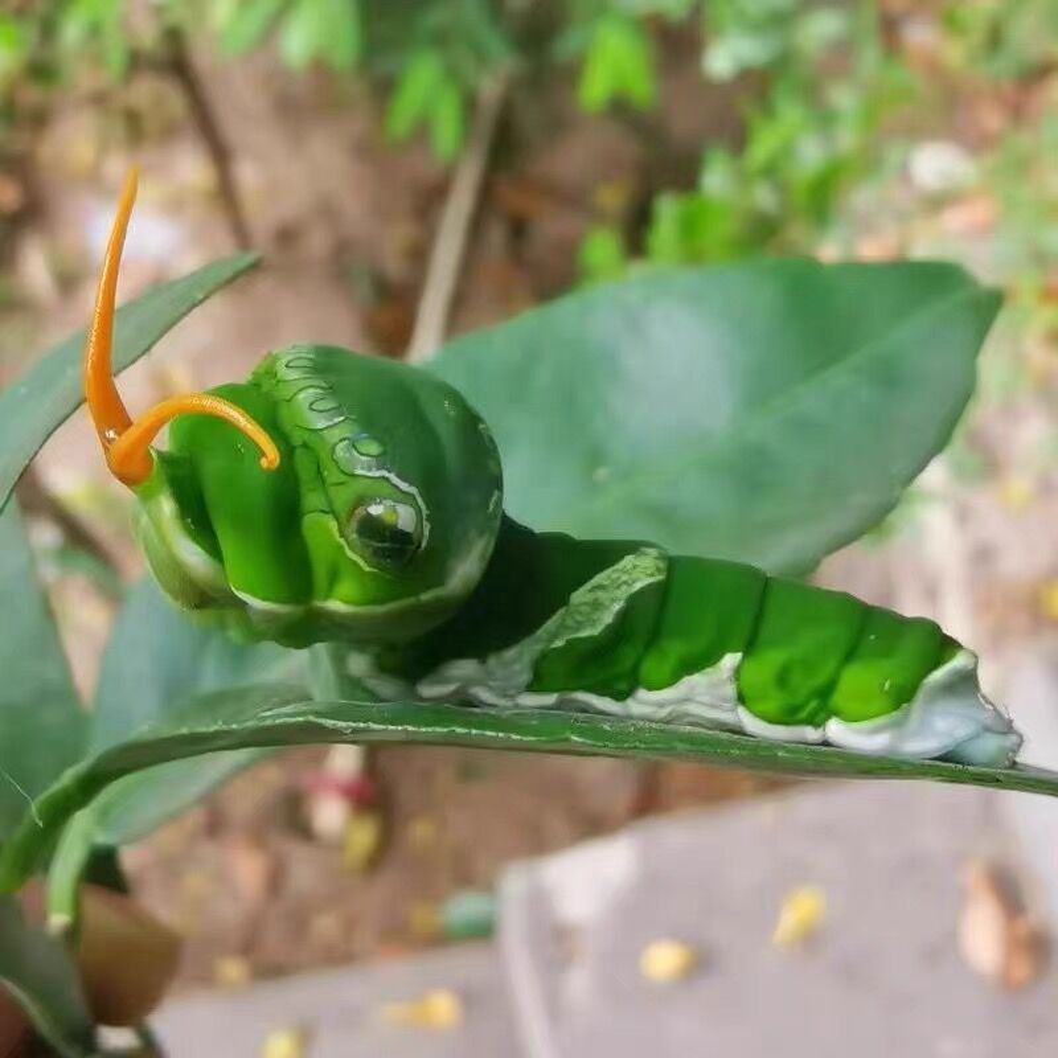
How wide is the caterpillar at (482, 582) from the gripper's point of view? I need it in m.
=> About 0.012 metres.
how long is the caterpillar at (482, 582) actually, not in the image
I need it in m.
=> 0.043 metres or so.
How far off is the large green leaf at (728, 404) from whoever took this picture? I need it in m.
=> It's about 0.116 metres away.
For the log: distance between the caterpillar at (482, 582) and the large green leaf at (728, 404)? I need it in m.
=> About 0.023 metres apart.
